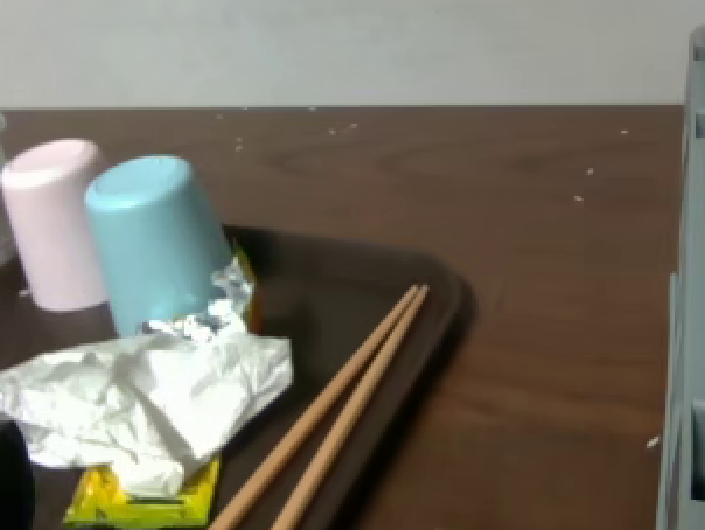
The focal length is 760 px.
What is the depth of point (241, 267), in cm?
40.8
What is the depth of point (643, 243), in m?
0.430
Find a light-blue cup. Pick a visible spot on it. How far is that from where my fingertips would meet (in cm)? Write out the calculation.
Where the fingertips would meet: pixel (425, 485), depth: about 9.5 cm
Light-blue cup: pixel (157, 229), depth: about 37.7 cm
Forward = object depth - fingertip depth = 37.7 - 9.5 = 28.2 cm
Right of the fingertips: about -13.4 cm
Down from the fingertips: about -2.3 cm
Distance = sqrt(forward^2 + right^2 + down^2) = sqrt(28.2^2 + (-13.4)^2 + (-2.3)^2) = 31.3 cm
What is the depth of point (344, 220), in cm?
49.7
